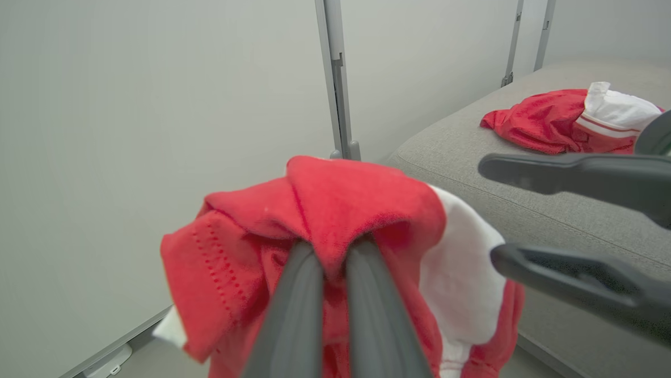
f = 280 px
How long would a straight line from the surface at (149, 139) to the surface at (612, 335) be?
Options: 3206 mm | 761 mm | 1562 mm

761 mm

What's the distance from my viewpoint to the surface at (104, 360)?
Options: 606 mm | 1273 mm | 137 mm | 288 mm

606 mm

What's the camera's distance to the surface at (149, 139)?
Options: 1846 mm | 505 mm | 1198 mm | 778 mm

505 mm

camera distance: the surface at (607, 76) less than the surface at (131, 235)?
Options: No | Yes

No

Now determine: the surface at (248, 145) or the surface at (612, 335), which is farther from the camera?
Options: the surface at (248, 145) | the surface at (612, 335)

the surface at (248, 145)

Q: distance between the surface at (248, 145) and the surface at (607, 76)?
Options: 1629 mm | 970 mm | 2733 mm | 578 mm

970 mm

Camera-to-surface at (93, 331) range?
Options: 560 mm | 1058 mm

560 mm

need distance the surface at (93, 331) to the surface at (104, 360)
Options: 101 mm | 50 mm | 35 mm | 71 mm

101 mm

